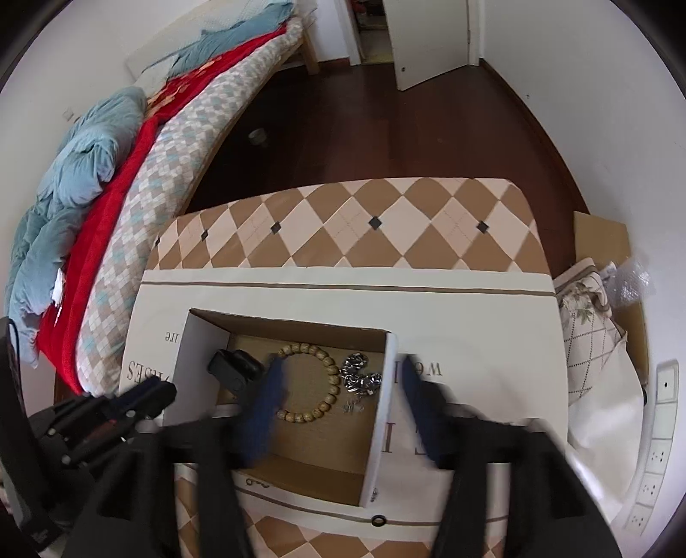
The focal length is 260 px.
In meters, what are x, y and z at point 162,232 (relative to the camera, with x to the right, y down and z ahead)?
(-0.315, -0.104, 0.381)

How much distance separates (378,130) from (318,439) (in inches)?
46.70

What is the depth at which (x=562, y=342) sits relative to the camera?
19.4cm

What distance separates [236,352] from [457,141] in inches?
44.58

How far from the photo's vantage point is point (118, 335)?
0.356m

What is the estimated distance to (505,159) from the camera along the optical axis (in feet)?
2.716

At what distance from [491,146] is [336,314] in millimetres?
1095

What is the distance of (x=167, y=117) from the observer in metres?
0.528

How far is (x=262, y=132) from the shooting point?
1.142 meters

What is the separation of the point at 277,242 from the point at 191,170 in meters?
0.413

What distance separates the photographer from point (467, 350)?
0.710ft

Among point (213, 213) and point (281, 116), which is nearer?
point (213, 213)

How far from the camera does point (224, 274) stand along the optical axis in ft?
1.006

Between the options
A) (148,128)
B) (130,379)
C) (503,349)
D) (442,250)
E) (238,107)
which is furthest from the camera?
(238,107)

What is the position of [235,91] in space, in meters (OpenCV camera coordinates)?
(-0.347, -0.655, 0.629)

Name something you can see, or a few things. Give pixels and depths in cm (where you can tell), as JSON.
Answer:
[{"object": "shallow cardboard box", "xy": [348, 436], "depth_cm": 20.9}, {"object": "tan wooden bead bracelet", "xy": [333, 387]}, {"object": "red blanket", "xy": [103, 215]}, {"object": "shiny silver chain", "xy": [359, 377]}, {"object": "dusty blue duvet", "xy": [73, 180]}]

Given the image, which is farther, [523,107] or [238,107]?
[523,107]

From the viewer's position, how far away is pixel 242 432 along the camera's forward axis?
7.0 cm
